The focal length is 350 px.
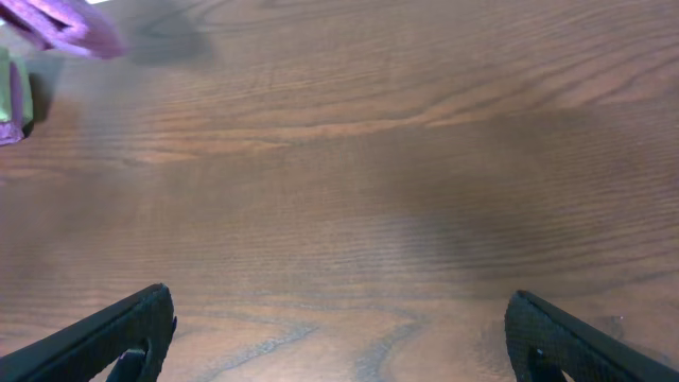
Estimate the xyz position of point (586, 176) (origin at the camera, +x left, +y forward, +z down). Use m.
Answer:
(-0.207, 0.282, -0.011)

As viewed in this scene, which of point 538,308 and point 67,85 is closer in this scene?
point 538,308

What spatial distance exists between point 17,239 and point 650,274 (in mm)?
601

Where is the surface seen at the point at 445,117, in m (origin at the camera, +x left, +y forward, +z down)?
(-0.106, 0.336, -0.070)

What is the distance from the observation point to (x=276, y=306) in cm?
29.0

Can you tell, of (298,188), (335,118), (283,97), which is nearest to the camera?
(298,188)

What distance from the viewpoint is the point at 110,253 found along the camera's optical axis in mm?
349

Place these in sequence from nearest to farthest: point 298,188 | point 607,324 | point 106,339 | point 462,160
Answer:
point 106,339 → point 607,324 → point 462,160 → point 298,188

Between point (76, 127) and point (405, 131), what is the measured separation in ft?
1.390

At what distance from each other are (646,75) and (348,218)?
0.984 ft

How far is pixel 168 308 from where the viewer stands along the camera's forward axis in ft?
0.306

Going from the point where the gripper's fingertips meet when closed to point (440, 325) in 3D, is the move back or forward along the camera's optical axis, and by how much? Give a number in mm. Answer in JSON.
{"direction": "forward", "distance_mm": 163}

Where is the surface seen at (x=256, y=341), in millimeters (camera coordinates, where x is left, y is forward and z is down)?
(66, 281, 124)

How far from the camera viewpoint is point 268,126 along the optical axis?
0.378 meters

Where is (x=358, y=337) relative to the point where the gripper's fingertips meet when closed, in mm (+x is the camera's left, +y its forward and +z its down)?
(-17, 171, 80)

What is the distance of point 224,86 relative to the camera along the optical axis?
42.2cm

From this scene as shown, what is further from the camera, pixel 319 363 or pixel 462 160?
pixel 462 160

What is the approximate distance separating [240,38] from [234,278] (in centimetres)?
31.9

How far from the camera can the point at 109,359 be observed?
0.231 ft

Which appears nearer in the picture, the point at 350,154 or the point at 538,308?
the point at 538,308

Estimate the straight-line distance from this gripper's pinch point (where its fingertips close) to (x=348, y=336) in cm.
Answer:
19.1

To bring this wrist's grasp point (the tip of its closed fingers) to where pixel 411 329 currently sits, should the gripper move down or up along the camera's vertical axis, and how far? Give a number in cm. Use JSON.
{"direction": "down", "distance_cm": 7.1}

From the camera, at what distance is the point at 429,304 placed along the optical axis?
26.5 cm

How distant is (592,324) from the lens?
0.237 m

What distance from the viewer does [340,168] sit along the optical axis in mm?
336

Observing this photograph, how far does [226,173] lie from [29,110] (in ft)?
1.115
